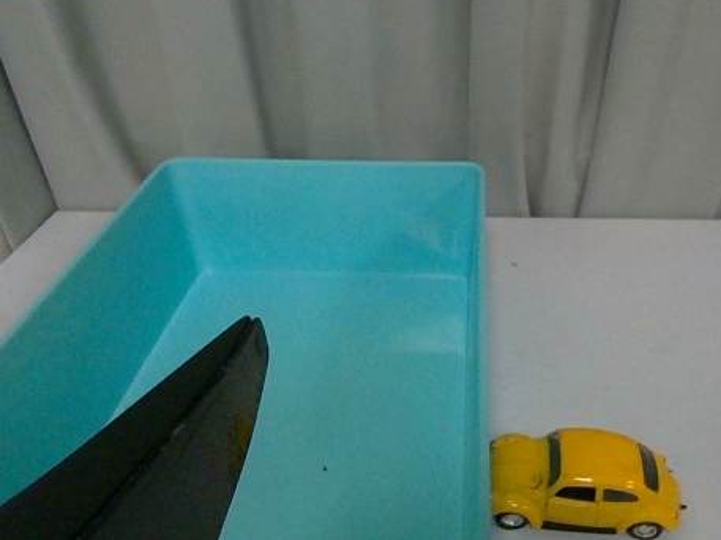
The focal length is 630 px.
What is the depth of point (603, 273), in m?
0.522
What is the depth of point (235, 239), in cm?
49.1
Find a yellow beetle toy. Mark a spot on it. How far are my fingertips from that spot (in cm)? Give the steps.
Where the fingertips would meet: pixel (509, 322), depth ≈ 10.2 cm
Yellow beetle toy: pixel (584, 482), depth ≈ 31.2 cm
Forward = object depth - fingertip depth = 31.2 - 10.2 = 21.0 cm
Right of the fingertips ≈ 5.6 cm
Down from the fingertips ≈ 12.5 cm
Straight-line distance = √(forward² + right² + down²) = √(21.0² + 5.6² + 12.5²) = 25.1 cm
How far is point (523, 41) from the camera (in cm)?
46.4
